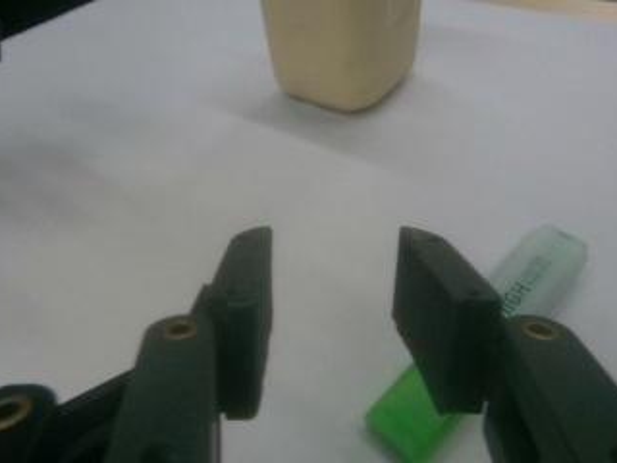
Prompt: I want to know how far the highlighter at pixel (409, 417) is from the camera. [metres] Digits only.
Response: 0.140

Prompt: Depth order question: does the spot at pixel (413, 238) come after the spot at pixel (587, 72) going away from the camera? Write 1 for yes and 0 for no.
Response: 0

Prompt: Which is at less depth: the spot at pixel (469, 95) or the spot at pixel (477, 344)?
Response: spot at pixel (477, 344)

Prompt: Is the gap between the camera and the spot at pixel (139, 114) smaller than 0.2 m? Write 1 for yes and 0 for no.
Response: 0

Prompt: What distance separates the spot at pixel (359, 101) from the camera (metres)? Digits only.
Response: 0.273

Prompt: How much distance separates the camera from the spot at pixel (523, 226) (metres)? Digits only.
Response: 0.208

